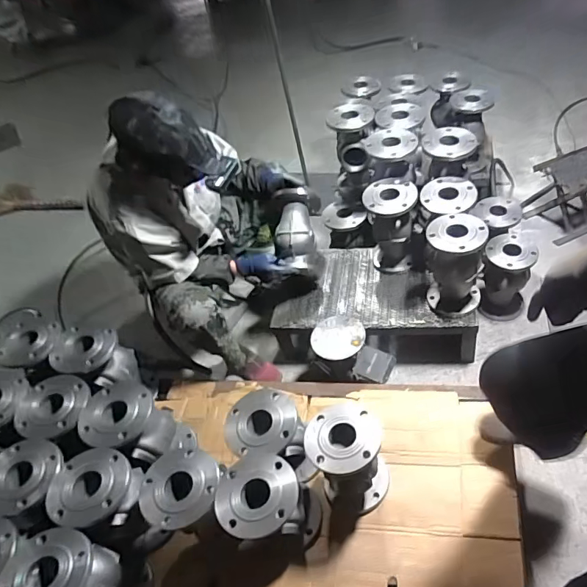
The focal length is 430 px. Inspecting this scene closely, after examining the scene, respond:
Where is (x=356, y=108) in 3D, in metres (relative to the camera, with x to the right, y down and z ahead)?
(0.272, -0.711, 1.797)

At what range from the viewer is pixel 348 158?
1.79 m

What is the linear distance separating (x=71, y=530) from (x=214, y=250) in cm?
96.1

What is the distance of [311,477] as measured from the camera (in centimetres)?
118.0

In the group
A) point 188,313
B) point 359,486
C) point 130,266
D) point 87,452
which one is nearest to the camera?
point 359,486

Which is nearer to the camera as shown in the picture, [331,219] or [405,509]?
[405,509]

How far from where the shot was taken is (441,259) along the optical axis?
50.09 inches

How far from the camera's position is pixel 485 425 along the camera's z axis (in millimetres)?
1033

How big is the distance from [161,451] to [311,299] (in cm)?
69.3

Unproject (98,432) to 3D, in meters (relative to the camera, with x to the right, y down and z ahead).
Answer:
(-0.455, 0.345, 1.135)

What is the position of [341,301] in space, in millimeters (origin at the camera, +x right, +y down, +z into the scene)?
(186, 33, 1549)

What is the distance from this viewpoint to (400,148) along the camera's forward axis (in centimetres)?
149.6

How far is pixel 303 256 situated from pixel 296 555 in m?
0.95

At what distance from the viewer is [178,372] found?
172.9 cm

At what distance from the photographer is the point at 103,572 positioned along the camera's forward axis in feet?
3.25

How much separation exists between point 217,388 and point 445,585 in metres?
0.89

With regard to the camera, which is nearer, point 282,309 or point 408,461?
point 408,461

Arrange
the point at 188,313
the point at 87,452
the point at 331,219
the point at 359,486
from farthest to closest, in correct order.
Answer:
the point at 331,219 → the point at 188,313 → the point at 87,452 → the point at 359,486

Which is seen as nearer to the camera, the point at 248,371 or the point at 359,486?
the point at 359,486

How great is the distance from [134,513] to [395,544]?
2.129 feet

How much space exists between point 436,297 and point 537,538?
0.81 meters

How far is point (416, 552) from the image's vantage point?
38.64 inches

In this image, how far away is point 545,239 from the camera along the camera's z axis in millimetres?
1851
